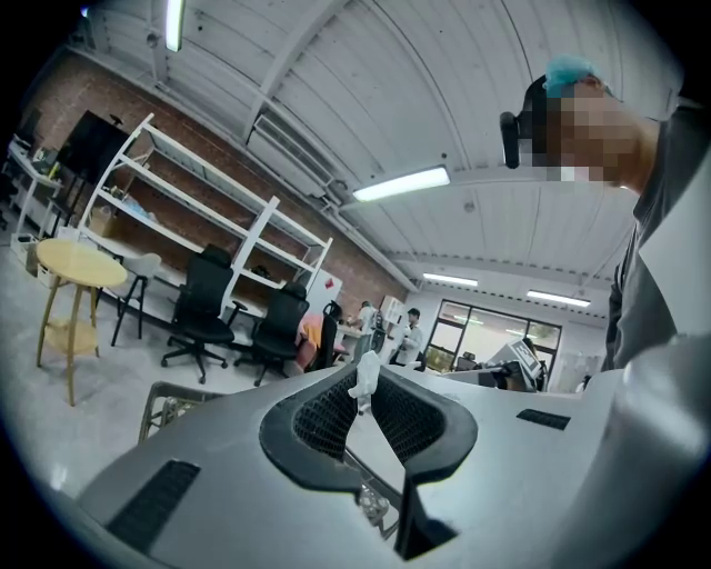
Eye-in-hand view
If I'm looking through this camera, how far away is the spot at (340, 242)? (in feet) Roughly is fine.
11 ft
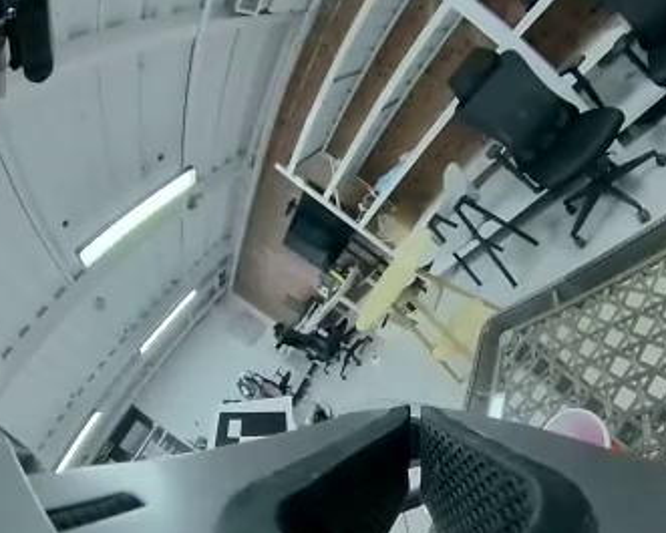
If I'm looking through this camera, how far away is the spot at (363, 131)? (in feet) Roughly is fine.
7 ft
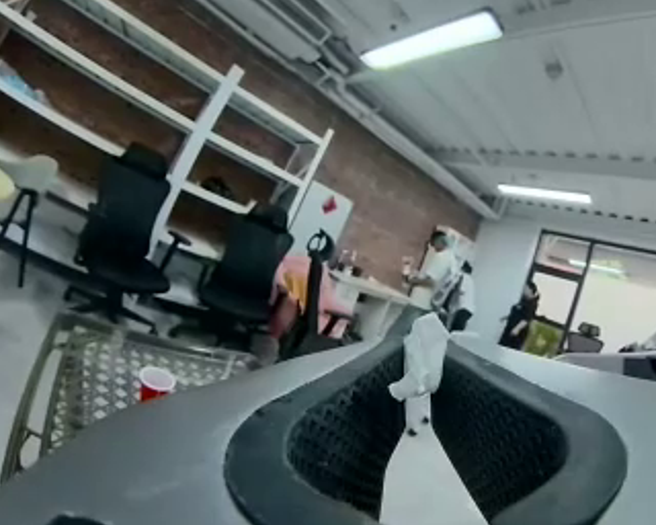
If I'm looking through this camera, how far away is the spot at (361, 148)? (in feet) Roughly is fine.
12 ft
